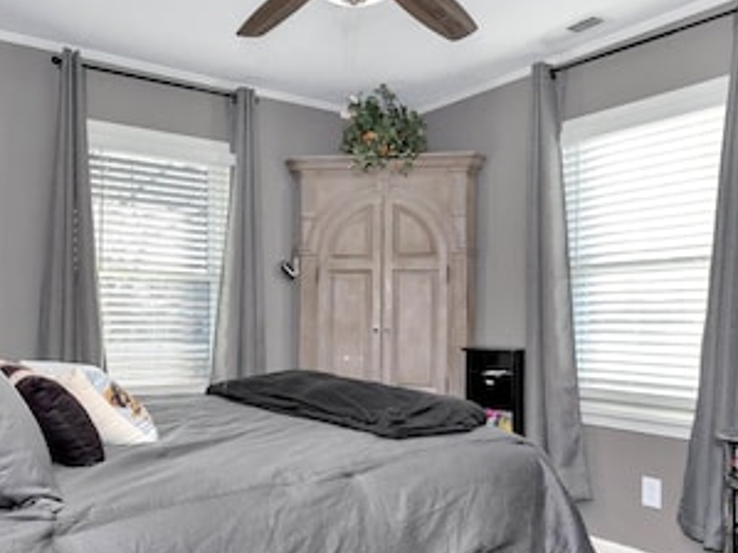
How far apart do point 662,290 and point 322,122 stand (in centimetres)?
239

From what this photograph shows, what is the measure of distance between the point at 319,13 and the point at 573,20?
1.23m

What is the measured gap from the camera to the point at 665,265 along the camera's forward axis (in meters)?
3.34

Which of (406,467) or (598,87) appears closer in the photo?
(406,467)

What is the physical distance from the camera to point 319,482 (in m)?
1.49

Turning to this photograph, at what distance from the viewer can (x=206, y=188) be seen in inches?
158

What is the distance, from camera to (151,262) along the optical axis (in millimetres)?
3791

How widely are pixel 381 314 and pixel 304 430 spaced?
210 centimetres

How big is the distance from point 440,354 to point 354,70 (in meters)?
1.74

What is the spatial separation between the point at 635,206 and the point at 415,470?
2.32 metres

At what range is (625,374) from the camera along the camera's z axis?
346 cm

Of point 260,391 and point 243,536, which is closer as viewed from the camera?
point 243,536

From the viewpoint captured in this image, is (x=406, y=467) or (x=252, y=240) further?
(x=252, y=240)

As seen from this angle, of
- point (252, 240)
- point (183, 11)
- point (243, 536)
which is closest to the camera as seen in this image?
point (243, 536)

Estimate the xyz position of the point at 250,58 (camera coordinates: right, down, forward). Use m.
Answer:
(-0.67, -1.19, 3.77)

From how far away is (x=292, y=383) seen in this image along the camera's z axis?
253 centimetres

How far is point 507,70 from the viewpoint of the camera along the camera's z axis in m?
4.05

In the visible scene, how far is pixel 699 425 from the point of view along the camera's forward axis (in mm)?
2950

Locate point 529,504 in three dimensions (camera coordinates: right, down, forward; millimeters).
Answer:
(451, 657, 1861)

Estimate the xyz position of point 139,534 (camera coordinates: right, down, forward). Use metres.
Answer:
(-0.42, 0.47, 1.15)

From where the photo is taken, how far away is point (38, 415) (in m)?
1.51

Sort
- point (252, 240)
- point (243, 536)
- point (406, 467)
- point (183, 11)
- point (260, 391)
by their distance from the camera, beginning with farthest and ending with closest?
point (252, 240), point (183, 11), point (260, 391), point (406, 467), point (243, 536)

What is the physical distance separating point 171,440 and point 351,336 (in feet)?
7.62
